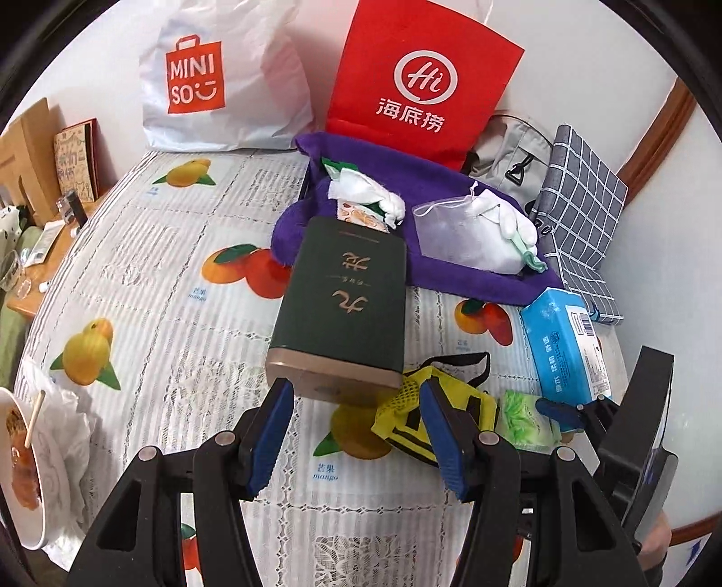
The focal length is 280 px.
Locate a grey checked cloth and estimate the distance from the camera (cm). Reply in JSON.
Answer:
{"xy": [582, 211], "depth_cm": 34.1}

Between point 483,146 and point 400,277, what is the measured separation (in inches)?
14.09

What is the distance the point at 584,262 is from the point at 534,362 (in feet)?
1.080

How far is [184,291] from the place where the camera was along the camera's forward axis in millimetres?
204

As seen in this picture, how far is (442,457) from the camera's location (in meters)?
0.081

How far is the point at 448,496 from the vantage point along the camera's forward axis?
0.583ft

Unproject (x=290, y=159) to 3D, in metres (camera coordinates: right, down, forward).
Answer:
(-0.090, -0.210, 0.328)

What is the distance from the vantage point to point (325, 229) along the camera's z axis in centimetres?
19.3

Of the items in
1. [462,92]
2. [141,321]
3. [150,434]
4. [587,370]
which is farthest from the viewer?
[462,92]

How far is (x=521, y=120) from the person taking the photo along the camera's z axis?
302 millimetres

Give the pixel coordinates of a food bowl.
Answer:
(22, 460)

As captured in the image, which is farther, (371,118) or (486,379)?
(371,118)

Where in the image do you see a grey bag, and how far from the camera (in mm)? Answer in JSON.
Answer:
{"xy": [510, 153], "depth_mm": 356}

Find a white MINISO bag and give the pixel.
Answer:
[216, 76]

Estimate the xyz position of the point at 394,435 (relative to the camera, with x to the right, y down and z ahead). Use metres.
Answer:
(0.026, 0.083, 0.175)

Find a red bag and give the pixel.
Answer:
(419, 76)

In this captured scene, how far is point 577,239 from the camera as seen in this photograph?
0.378 meters

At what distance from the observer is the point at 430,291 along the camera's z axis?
274mm

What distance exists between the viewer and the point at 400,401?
0.600 feet

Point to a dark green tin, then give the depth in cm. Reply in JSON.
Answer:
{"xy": [347, 302], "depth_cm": 16.6}

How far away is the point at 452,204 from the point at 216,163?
30.5 cm

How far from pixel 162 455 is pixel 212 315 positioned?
0.503 ft

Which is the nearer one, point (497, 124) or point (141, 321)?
point (141, 321)
